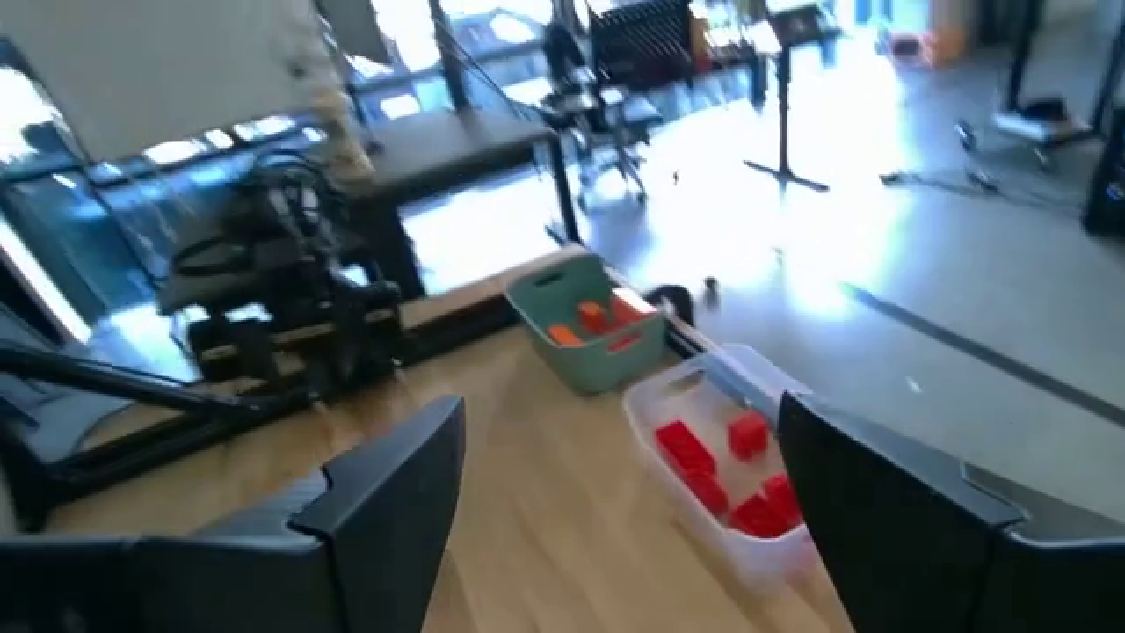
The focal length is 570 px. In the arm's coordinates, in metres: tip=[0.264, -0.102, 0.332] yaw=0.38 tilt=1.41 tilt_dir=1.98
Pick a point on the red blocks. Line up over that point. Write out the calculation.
Red blocks: at (700, 477)
Spot straight below the gripper: below the image
Offset right in the image: about 0.047 m
Offset up in the image: about 0.275 m
Image right, in the arm's axes = (cos(yaw), sin(yaw)) = (cos(0.38), sin(0.38)) = (0.929, 0.371)
Image up, in the arm's axes = (-sin(yaw), cos(yaw)) = (-0.371, 0.929)
Move = offset right * image right + offset up * image up = 0.047 * (0.929, 0.371) + 0.275 * (-0.371, 0.929) = (-0.058, 0.273) m
Goal = tip + move = (0.264, -0.102) + (-0.058, 0.273) = (0.206, 0.171) m
Length of the move = sqrt((-0.058)^2 + 0.273^2) = 0.279 m
Lined up already (within 0.02 m)? 0.279 >= 0.02, so no
